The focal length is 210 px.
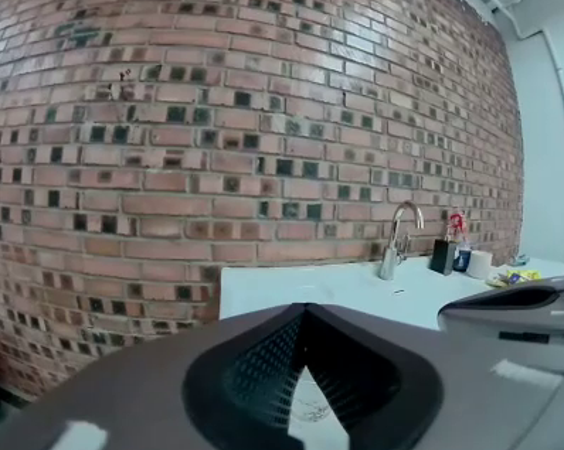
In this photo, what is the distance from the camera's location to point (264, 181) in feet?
1.890

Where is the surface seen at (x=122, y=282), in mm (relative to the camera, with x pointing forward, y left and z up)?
(533, 448, -171)

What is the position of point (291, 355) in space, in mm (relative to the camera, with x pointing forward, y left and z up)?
(92, -3, -60)

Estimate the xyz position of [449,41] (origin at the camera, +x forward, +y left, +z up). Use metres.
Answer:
(0.651, -0.851, 0.920)

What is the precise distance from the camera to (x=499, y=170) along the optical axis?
2.739 ft

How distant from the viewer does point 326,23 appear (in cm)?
52.8

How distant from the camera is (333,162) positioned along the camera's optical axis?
0.611 m

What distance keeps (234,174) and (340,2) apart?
769mm

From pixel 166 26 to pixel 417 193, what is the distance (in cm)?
101.9

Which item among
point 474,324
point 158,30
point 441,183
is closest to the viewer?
point 474,324

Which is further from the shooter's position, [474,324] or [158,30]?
[158,30]

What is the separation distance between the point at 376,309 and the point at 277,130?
54.7 centimetres

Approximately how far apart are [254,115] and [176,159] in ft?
0.792

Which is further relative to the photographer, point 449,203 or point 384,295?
point 449,203

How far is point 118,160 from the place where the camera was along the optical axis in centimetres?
48.2

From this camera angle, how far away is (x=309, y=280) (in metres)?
0.601

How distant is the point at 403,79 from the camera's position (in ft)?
2.036

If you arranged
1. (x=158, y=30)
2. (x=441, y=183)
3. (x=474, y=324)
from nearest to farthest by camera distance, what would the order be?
(x=474, y=324), (x=158, y=30), (x=441, y=183)

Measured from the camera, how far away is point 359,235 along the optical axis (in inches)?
26.35

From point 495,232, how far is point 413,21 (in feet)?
3.946

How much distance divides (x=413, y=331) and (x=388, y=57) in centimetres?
92.1

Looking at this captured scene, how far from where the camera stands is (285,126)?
1.847 feet

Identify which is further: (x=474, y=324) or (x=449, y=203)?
(x=449, y=203)
